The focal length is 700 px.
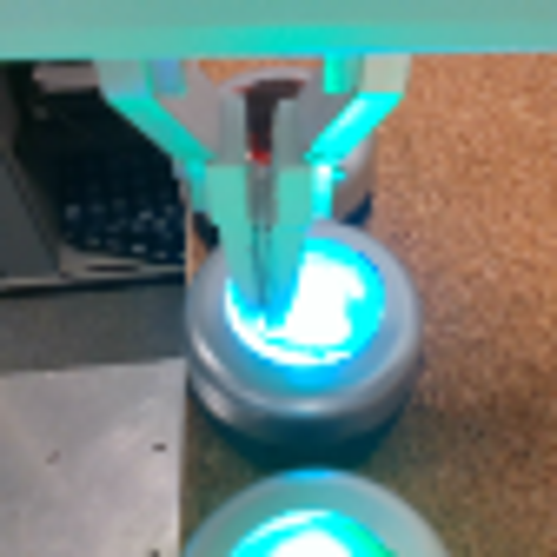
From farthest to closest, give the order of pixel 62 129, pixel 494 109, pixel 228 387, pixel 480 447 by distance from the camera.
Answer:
pixel 62 129 > pixel 494 109 > pixel 480 447 > pixel 228 387

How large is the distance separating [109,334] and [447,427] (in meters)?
1.48

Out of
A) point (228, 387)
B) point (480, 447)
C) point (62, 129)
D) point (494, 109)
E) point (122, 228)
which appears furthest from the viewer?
point (122, 228)

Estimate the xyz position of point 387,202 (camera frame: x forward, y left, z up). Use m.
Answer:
(0.260, -0.038, 0.029)

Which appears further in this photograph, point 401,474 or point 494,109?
point 494,109

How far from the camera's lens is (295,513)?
155mm

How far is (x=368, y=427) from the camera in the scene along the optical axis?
188 millimetres

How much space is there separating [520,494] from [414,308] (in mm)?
59

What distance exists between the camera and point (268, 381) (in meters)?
0.18

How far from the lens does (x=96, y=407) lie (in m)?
0.67

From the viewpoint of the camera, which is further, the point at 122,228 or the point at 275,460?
the point at 122,228

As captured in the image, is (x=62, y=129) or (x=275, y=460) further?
(x=62, y=129)

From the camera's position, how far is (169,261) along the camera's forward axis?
1.61 metres

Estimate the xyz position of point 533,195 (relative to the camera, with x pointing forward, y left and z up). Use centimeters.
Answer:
(25.7, -9.1, 3.1)

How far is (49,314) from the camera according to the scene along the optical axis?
1657 mm

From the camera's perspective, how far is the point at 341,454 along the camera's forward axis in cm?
20.2

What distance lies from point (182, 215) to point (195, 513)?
1.48 m

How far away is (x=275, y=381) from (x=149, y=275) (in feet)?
4.94

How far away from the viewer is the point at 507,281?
235 mm

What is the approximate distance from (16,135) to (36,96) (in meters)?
0.10

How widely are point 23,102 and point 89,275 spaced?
0.41 meters

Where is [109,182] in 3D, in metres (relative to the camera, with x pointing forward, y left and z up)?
(1.681, 0.421, 0.234)

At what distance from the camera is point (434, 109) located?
0.947 ft
